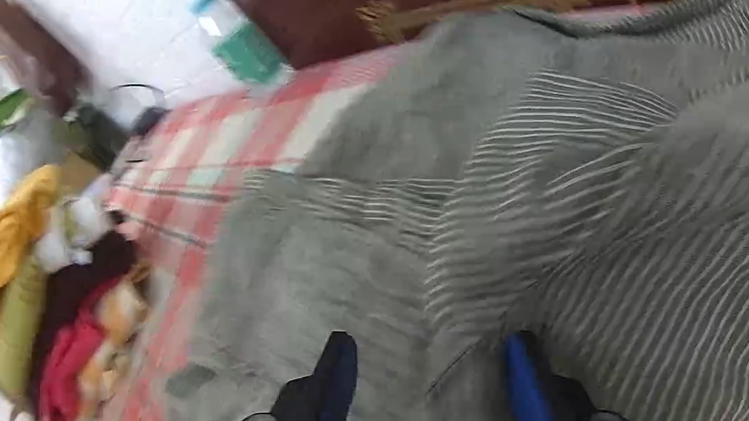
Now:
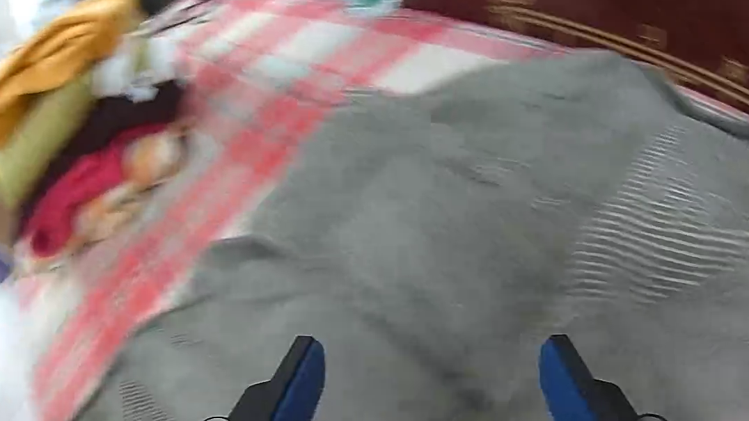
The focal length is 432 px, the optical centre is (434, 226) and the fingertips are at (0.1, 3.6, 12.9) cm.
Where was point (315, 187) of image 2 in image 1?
[229, 294]
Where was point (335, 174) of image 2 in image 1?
[242, 272]
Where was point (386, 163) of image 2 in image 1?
[282, 242]
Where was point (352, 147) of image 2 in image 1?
[251, 238]
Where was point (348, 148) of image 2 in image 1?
[248, 241]
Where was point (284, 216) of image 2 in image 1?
[213, 330]
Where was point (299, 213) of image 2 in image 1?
[223, 323]
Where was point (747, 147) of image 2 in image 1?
[669, 39]
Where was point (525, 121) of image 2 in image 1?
[410, 131]
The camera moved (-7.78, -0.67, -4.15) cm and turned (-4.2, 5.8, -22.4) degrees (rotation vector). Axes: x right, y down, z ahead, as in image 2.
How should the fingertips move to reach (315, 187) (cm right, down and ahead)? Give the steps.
Match in image 1: (229, 294)
Lens distortion: too large to triangulate
Depth by eye ≈ 28.0 cm
Right of the camera ≈ -7.9 cm
Down from the camera ≈ -2.6 cm
From the fingertips = (right, down, depth) − fingertips = (-7.9, -2.6, 28.0) − (0.1, 3.6, 12.9) = (-8.0, -6.2, 15.1) cm
Would closing now pinch that exact spot? no
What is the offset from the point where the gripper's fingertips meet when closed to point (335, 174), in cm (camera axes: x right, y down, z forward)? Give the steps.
Match in image 1: (242, 272)
Lens distortion: too large to triangulate
Depth by eye ≈ 28.5 cm
Right of the camera = (x − centre x) × depth ÷ focal length = (335 − 434) × 28.5 ÷ 432 = -6.5 cm
Down from the camera = (y − centre y) × depth ÷ focal length = (174 − 226) × 28.5 ÷ 432 = -3.4 cm
From the fingertips = (right, down, depth) − fingertips = (-6.5, -3.4, 28.5) − (0.1, 3.6, 12.9) = (-6.6, -7.0, 15.6) cm
Would closing now pinch that exact spot? no
